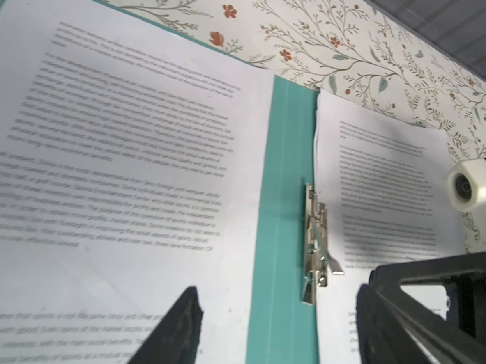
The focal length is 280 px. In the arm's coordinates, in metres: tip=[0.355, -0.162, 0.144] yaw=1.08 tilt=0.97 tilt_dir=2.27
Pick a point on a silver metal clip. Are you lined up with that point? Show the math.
Silver metal clip: pixel (319, 262)
Spot straight below the gripper: (189, 287)
Gap right in the picture ≈ 0.114 m
Gap up in the picture ≈ 0.017 m
Picture right, in the arm's axes = (cos(yaw), sin(yaw)) = (cos(1.08), sin(1.08)) = (0.471, 0.882)
Picture up, in the arm's axes = (-sin(yaw), cos(yaw)) = (-0.882, 0.471)
Move = gap right × picture right + gap up × picture up = 0.114 × (0.471, 0.882) + 0.017 × (-0.882, 0.471) = (0.039, 0.109) m
Target = tip + move = (0.355, -0.162) + (0.039, 0.109) = (0.394, -0.053) m
Length of the move = √(0.039² + 0.109²) = 0.116 m
Lined up (within 0.02 m)? 0.116 ≥ 0.02, so no
